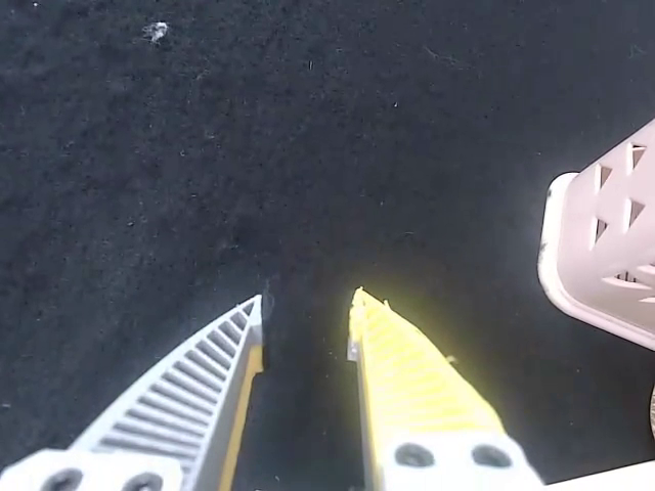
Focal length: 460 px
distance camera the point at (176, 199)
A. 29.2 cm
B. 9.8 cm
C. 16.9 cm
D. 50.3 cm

C. 16.9 cm

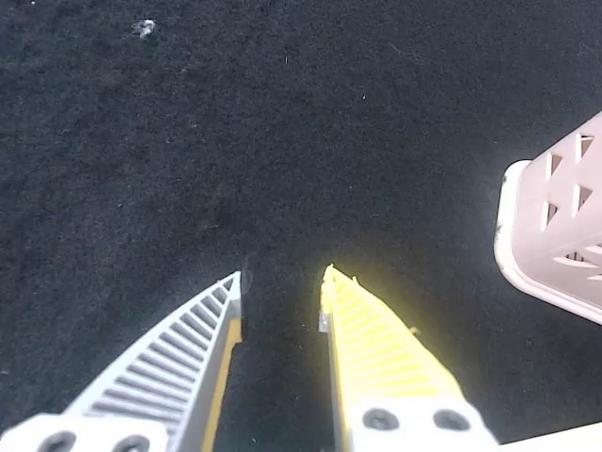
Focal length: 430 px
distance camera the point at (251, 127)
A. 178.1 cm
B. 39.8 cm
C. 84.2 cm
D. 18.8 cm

D. 18.8 cm

